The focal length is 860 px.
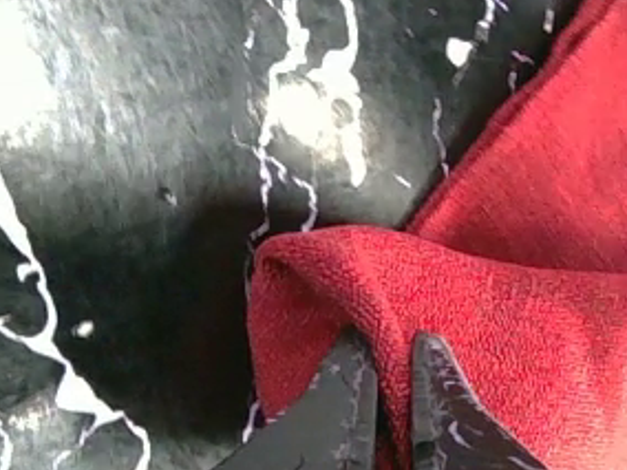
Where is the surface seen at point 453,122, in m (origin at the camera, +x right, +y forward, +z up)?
(0.030, 0.183, 0.024)

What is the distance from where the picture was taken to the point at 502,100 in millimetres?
189

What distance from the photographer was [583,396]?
0.170 metres

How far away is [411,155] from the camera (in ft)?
0.586

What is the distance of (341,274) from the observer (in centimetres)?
14.5

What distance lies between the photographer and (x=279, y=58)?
0.509ft

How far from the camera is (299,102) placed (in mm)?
160

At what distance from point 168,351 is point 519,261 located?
8.8 centimetres

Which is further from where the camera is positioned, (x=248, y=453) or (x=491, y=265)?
(x=491, y=265)

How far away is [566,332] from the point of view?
6.86 inches

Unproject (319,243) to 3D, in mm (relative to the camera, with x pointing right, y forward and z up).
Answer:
(1, 150, -2)

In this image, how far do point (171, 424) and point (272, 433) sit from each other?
0.070m

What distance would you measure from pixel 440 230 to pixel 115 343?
7.2cm

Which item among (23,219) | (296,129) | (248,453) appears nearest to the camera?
(248,453)

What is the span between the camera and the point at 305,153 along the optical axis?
6.44 inches

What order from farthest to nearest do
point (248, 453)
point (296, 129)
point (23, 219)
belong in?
point (296, 129) → point (23, 219) → point (248, 453)

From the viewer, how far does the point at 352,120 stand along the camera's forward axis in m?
0.167

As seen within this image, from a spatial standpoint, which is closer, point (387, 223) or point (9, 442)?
point (9, 442)

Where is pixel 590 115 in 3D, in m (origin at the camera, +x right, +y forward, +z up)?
(0.068, 0.204, 0.029)

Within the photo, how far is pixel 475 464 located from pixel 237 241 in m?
0.079

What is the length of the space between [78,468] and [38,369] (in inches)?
0.83

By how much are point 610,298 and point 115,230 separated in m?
0.109

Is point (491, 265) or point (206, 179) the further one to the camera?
point (491, 265)
